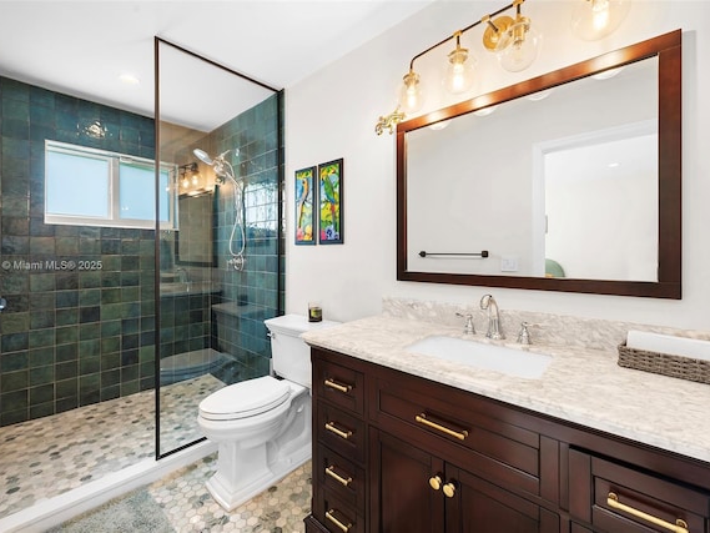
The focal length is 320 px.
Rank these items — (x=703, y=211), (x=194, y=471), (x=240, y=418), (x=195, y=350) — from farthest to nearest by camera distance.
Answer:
(x=195, y=350)
(x=194, y=471)
(x=240, y=418)
(x=703, y=211)

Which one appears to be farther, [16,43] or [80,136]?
[80,136]

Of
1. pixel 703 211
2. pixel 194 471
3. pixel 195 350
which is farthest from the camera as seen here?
pixel 195 350

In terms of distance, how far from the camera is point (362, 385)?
1.18m

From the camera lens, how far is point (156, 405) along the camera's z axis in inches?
76.2

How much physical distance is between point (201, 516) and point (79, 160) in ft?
9.00

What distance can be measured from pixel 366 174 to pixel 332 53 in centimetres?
82

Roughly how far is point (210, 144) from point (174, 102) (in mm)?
357

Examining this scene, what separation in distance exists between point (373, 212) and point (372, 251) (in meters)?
0.22

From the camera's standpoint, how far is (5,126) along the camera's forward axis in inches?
85.2

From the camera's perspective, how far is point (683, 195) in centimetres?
105

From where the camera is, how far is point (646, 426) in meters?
0.68

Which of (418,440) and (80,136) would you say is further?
(80,136)

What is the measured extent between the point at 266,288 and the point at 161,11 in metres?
1.76

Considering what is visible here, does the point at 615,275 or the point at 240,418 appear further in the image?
the point at 240,418

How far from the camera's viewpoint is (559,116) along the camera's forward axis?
1.28m

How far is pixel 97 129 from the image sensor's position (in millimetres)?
2545

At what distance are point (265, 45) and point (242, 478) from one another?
248 cm

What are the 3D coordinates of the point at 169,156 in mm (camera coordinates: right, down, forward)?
(-1232, -724, 2070)

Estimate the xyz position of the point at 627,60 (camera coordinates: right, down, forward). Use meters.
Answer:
(0.91, -0.69, 1.12)

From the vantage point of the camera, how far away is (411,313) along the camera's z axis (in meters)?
1.68

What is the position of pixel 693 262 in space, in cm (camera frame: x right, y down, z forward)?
(105, -1, 105)

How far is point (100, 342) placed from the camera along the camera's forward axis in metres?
2.58
